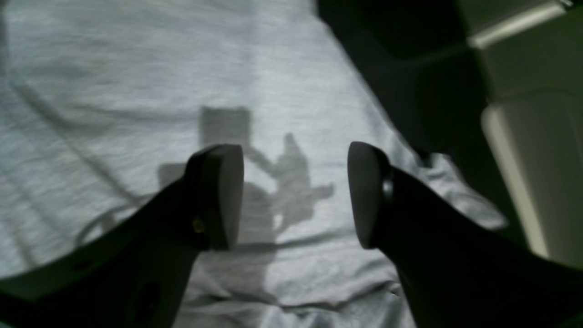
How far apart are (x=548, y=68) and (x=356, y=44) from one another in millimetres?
330

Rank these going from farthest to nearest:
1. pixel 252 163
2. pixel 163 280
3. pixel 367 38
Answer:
pixel 367 38 > pixel 252 163 > pixel 163 280

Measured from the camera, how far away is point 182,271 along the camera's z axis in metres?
0.08

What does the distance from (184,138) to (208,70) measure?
60 mm

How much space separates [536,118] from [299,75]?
17.15 inches

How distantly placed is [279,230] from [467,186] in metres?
0.31

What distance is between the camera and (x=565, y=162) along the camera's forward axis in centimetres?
40.8

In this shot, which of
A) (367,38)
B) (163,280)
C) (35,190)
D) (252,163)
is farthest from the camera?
(367,38)

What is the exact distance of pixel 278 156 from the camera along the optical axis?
0.747 ft

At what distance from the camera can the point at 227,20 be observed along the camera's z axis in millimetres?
215

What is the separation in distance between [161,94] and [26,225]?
4.50 inches

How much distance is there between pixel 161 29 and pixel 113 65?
0.147ft

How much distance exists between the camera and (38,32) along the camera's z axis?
6.11 inches

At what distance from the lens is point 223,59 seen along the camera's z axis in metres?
0.21

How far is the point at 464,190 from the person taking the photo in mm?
360

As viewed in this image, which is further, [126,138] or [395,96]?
[395,96]

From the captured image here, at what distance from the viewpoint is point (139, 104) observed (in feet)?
0.59

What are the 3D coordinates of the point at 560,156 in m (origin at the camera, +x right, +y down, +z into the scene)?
(0.448, -0.012, 0.409)

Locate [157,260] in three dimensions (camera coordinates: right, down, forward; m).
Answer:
(-0.035, 0.025, 0.065)

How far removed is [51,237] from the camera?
15.0cm

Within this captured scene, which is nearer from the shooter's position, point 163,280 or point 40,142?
point 163,280

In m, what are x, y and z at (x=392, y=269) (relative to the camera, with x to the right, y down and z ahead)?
(0.114, 0.120, 0.284)

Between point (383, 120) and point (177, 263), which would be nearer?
point (177, 263)
